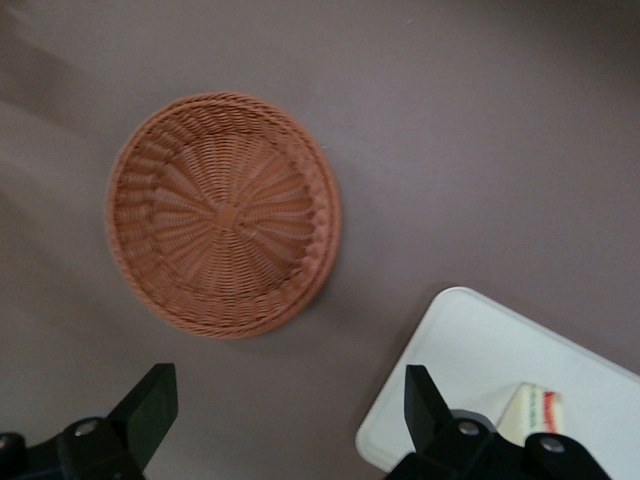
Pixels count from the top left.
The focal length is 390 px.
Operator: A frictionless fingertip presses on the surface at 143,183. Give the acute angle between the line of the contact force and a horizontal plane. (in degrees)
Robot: 37°
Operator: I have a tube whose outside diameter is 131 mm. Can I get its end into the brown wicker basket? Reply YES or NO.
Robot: YES
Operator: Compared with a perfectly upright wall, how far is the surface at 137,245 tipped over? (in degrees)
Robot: 38°
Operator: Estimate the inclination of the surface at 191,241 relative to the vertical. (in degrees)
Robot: 89°
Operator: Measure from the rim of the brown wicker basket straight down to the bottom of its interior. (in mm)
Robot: 46 mm
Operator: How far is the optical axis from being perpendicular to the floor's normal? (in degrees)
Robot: 82°
